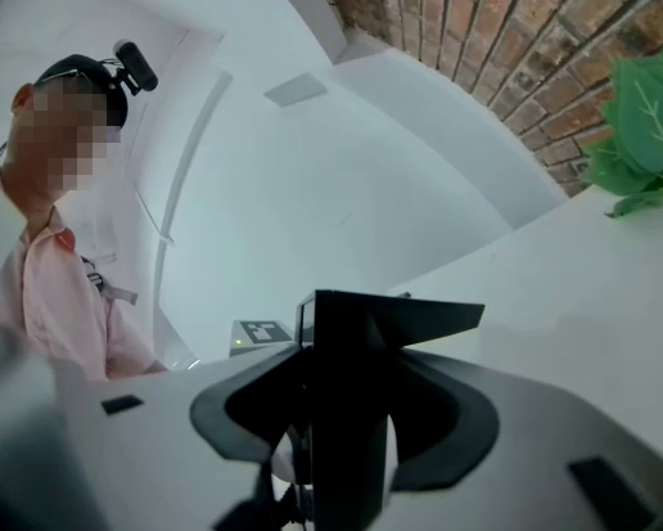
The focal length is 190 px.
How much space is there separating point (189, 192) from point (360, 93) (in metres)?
1.19

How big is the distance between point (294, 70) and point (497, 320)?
0.92 m

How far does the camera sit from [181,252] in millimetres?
1265

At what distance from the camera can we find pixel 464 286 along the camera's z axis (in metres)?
0.29

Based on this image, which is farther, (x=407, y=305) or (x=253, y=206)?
(x=253, y=206)

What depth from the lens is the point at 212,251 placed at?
1.11m

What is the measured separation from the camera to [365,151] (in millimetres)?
645

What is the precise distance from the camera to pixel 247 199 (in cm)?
90.6

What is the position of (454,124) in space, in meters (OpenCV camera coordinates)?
(0.345, -0.394, 0.405)

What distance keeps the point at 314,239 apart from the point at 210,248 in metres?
0.74

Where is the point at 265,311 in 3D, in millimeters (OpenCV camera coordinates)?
(-374, 264, 1068)

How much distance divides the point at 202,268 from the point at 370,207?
1170mm

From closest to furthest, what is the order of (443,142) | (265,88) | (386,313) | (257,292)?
1. (386,313)
2. (443,142)
3. (265,88)
4. (257,292)

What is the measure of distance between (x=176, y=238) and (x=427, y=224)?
163.2cm

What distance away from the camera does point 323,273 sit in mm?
858

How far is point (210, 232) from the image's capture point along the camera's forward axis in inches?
42.35

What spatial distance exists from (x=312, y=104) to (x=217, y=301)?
128.9 cm

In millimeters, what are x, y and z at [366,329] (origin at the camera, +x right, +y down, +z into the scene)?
(17, 31, 91)

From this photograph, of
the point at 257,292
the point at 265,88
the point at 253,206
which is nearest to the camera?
the point at 265,88

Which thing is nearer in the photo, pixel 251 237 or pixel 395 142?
pixel 395 142

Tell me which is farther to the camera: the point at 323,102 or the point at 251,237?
the point at 251,237

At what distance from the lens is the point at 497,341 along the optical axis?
0.540 feet

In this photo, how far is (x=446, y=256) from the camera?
63.8 centimetres
